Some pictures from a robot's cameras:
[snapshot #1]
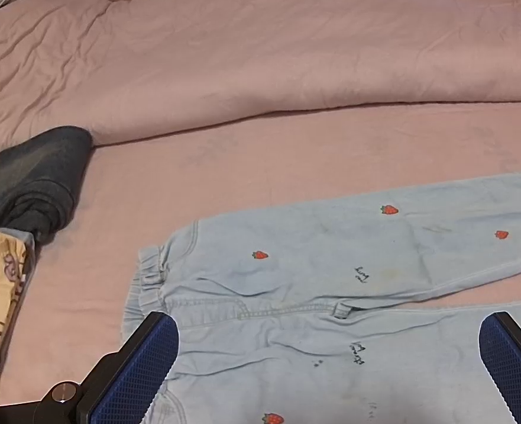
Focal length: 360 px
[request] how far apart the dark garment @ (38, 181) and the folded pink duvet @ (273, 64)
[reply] 40.6 cm
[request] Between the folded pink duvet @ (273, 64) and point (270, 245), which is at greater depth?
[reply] the folded pink duvet @ (273, 64)
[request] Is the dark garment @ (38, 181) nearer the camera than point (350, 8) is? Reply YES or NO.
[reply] YES
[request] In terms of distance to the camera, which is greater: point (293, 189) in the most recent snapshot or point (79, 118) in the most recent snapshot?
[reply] point (79, 118) in the most recent snapshot
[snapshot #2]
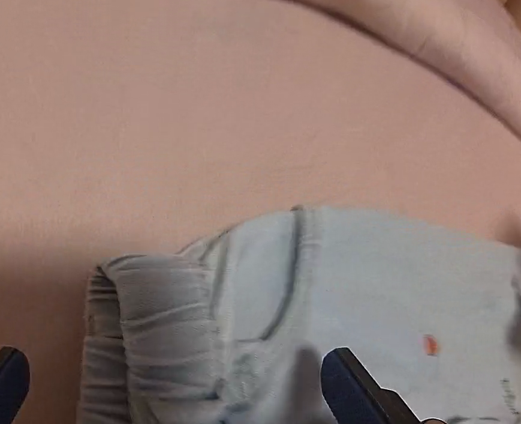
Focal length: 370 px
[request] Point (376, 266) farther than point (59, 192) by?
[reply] 5.7 cm
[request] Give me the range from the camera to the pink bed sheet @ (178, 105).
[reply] 18.6 cm
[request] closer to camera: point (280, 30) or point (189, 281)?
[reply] point (189, 281)
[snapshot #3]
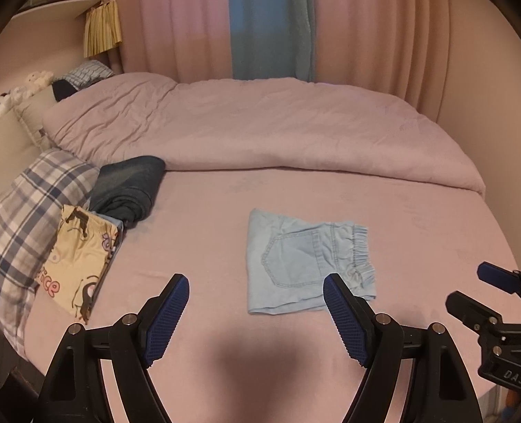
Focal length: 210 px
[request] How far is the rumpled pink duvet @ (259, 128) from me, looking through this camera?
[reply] 59.3 cm
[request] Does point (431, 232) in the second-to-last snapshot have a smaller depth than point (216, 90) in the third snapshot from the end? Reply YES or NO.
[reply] YES
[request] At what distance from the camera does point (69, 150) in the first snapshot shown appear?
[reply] 50.3 cm
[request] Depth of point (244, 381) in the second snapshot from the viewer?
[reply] 13.1 cm
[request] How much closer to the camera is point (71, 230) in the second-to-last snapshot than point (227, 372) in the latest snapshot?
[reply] 11.2 cm
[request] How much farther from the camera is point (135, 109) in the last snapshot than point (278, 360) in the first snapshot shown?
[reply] 39.4 cm
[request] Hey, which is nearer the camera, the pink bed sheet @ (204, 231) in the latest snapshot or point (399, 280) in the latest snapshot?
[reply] point (399, 280) in the latest snapshot
